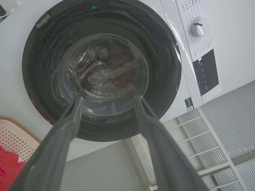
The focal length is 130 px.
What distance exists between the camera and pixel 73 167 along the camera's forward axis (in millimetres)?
774

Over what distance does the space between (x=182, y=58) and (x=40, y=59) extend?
442 mm

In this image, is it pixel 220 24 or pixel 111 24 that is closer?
pixel 111 24

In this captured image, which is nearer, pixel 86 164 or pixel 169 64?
pixel 169 64

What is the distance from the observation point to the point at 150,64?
42.0 centimetres

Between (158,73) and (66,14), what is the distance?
1.018 feet

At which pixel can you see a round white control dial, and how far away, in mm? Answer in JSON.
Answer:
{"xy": [198, 26], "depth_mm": 393}

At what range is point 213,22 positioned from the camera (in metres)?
0.43

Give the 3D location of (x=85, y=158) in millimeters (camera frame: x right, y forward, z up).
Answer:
(-300, 918, -451)

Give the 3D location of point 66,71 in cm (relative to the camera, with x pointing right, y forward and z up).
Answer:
(-21.4, 43.6, 8.6)

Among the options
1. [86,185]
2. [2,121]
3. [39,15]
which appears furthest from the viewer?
[86,185]

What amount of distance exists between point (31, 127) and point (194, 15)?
0.71 m

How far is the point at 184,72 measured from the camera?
478 millimetres

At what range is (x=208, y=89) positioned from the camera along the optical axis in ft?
1.79

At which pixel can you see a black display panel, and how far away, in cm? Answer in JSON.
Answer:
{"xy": [206, 71], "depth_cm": 49.9}

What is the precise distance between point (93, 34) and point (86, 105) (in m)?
0.28

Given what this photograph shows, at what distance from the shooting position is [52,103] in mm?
427

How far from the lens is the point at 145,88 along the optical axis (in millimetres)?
468

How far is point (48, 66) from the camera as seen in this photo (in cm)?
37.2
